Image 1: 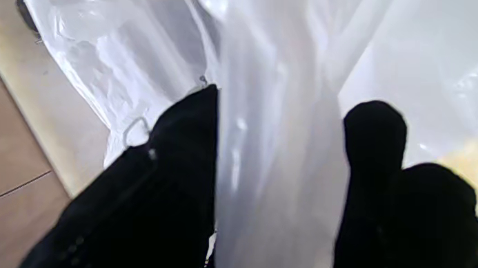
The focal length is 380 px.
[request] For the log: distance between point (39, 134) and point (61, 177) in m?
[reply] 0.095
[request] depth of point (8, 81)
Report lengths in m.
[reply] 0.674
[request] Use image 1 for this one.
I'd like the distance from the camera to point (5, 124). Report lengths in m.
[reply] 0.621
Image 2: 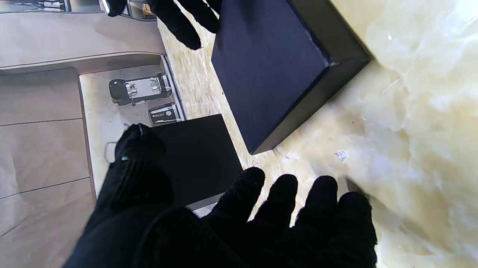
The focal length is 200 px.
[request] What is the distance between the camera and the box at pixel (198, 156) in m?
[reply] 0.350
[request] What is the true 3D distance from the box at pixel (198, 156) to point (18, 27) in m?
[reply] 0.943
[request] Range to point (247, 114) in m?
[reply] 0.219
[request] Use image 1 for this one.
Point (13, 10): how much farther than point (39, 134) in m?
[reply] 0.138
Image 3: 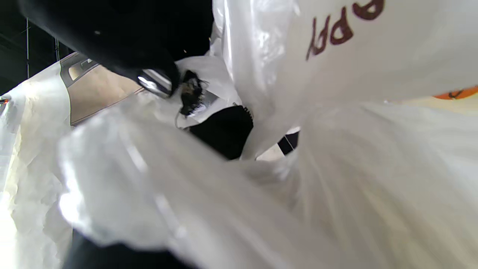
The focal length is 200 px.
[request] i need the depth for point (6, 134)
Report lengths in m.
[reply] 0.883
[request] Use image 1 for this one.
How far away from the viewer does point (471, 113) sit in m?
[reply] 0.277
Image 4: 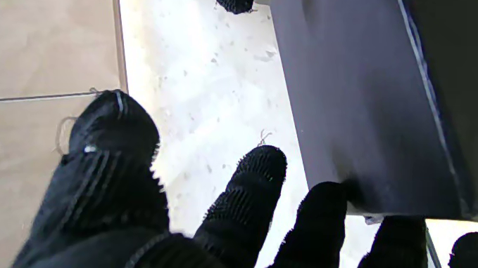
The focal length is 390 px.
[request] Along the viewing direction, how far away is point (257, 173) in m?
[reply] 0.141
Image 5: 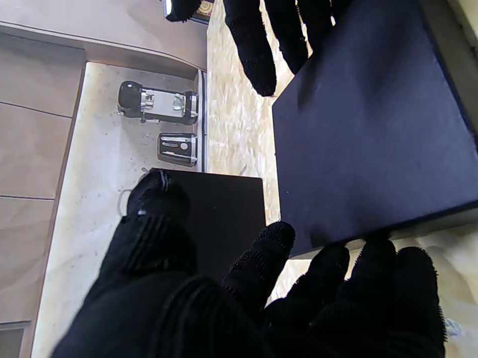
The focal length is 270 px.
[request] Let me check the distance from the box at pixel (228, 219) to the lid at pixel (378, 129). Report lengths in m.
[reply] 0.236
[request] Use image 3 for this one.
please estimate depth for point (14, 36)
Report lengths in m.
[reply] 2.517
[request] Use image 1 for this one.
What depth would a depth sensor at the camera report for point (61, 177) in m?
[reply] 0.590
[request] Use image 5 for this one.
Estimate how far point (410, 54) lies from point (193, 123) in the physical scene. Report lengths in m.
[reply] 0.801
